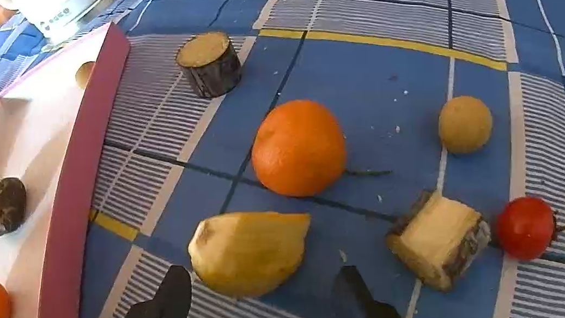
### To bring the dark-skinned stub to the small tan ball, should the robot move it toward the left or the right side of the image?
Right.

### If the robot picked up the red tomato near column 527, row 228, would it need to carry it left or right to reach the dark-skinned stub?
Left.

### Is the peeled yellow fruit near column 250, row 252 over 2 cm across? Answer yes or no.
Yes.

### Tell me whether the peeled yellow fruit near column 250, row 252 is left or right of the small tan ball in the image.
Left.

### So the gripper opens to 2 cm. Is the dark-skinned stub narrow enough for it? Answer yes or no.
No.

